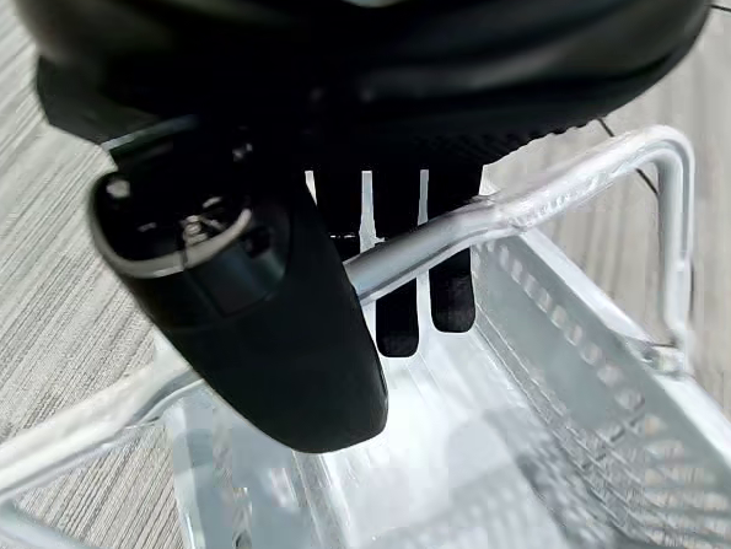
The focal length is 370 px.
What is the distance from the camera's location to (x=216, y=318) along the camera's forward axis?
0.06 metres

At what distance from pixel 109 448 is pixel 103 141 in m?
0.07

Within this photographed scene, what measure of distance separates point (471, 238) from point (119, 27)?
0.10 meters

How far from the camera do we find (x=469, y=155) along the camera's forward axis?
71mm

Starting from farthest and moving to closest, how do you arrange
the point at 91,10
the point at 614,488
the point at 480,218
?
the point at 614,488
the point at 480,218
the point at 91,10

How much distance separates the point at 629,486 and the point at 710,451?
108 millimetres

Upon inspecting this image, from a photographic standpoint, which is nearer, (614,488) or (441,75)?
(441,75)

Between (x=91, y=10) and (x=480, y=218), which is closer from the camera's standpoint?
(x=91, y=10)

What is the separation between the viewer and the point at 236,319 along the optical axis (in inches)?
2.55

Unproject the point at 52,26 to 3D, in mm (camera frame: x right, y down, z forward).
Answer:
(-39, -31, 47)

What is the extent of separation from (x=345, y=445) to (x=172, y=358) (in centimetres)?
7.2

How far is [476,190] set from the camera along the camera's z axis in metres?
0.13

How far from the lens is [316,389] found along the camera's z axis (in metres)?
0.08

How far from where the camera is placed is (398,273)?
0.11 metres

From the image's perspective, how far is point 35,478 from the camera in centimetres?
8.2

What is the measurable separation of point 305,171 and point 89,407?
7.3 centimetres

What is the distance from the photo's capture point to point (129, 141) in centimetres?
5.8

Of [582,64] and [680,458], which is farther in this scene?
[680,458]

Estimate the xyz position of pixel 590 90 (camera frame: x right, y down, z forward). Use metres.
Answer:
(0.037, -0.030, 0.061)

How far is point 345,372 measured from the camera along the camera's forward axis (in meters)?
0.08

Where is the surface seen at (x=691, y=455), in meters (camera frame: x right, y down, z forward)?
(0.175, 0.097, 0.194)

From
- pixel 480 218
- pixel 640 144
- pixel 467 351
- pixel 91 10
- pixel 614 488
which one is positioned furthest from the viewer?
pixel 467 351

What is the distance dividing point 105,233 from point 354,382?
0.06 metres
